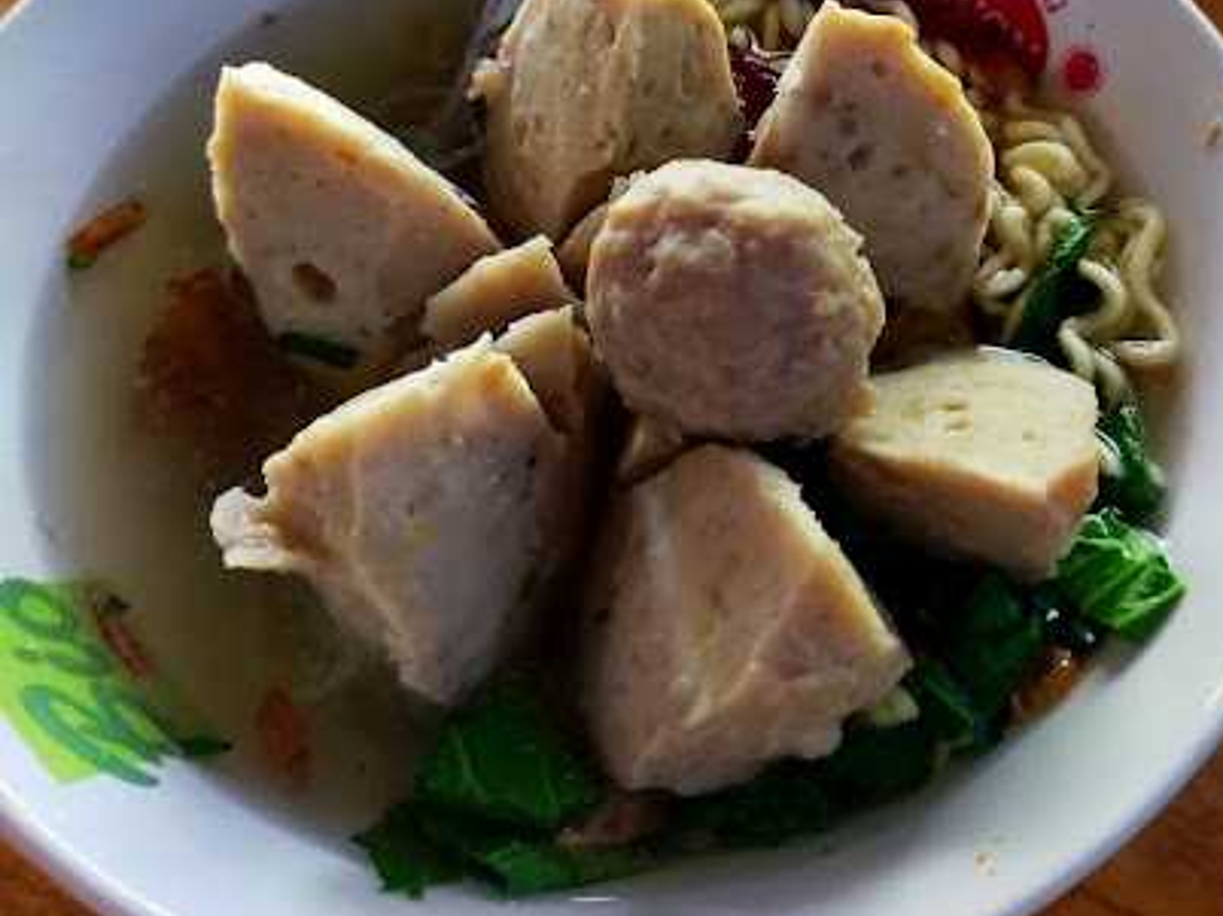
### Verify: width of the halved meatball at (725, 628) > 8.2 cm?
No

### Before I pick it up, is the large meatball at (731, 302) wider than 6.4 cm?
No

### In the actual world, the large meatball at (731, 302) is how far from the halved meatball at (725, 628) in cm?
Around 4.1 cm

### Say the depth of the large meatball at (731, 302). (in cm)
Around 36.9 cm

